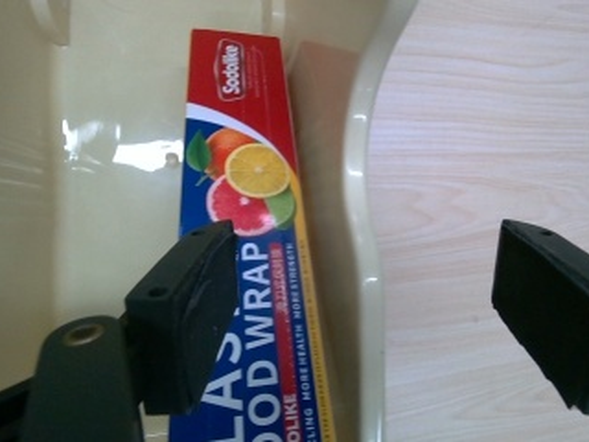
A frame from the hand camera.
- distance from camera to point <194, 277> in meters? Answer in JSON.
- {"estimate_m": 0.077}
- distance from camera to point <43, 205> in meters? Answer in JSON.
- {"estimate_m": 0.244}
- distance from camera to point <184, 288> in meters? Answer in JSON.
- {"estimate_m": 0.073}
